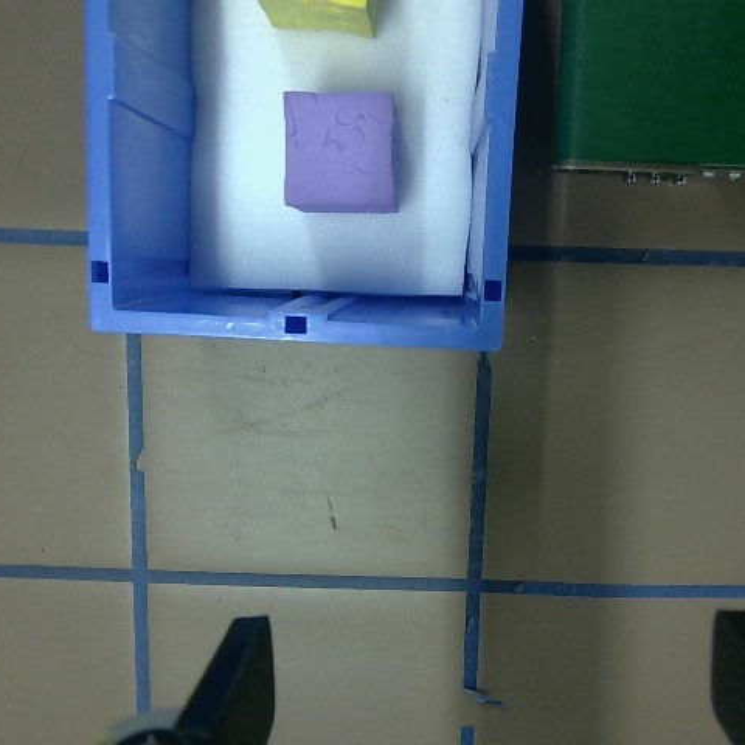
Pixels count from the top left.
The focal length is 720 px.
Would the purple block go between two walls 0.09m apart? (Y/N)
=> Y
